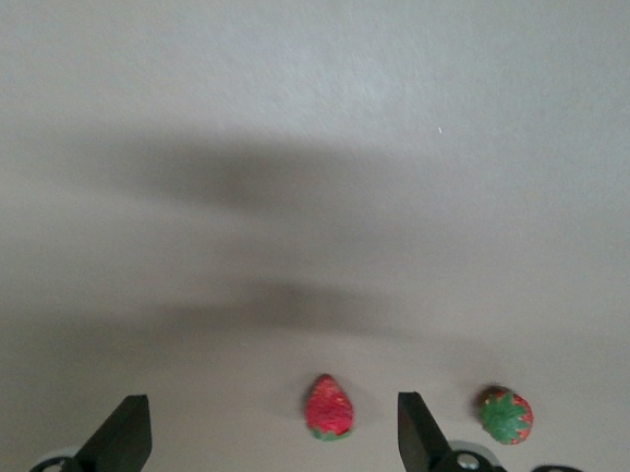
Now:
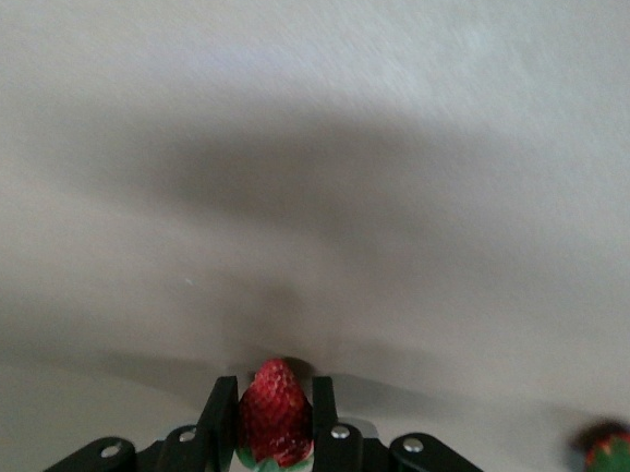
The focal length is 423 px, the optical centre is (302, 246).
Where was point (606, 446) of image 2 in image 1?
[488, 398]
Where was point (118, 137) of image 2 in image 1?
[191, 266]
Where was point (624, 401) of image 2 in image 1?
[495, 371]
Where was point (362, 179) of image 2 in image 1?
[332, 272]
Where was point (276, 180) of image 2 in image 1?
[284, 278]
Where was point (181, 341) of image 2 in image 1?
[236, 377]
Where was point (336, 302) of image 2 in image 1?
[326, 340]
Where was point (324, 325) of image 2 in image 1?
[321, 354]
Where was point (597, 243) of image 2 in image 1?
[462, 289]
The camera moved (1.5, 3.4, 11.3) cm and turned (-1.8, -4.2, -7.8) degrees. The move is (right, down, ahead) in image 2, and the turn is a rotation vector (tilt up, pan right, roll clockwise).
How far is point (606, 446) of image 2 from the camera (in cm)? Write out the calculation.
Same point in image 1: (488, 398)
Lens distortion: small
Without the rotation = (488, 398) rotated by (1.8, 4.2, 7.8) degrees = (501, 414)
Parallax in x = 501 - 606 = -105 px
Pixels from centre = 501 - 302 = 199 px
Depth = (focal length · move right - pixels from centre · move ahead) / parallax = (423 · 1.5 - 199 · 11.3) / (-105) = (634.5 - 2248.7) / (-105) = -1614.2 / (-105) = 15.4 cm
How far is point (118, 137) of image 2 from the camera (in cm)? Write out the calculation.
Same point in image 1: (191, 266)
Lens distortion: small
Without the rotation = (191, 266) rotated by (1.8, 4.2, 7.8) degrees = (223, 240)
Parallax in x = 223 - 118 = 105 px
Pixels from centre = 223 - 302 = -79 px
Depth = (focal length · move right - pixels from centre · move ahead) / parallax = (423 · 1.5 - (-79) · 11.3) / 105 = (634.5 - (-892.7)) / 105 = 1527.2 / 105 = 14.5 cm
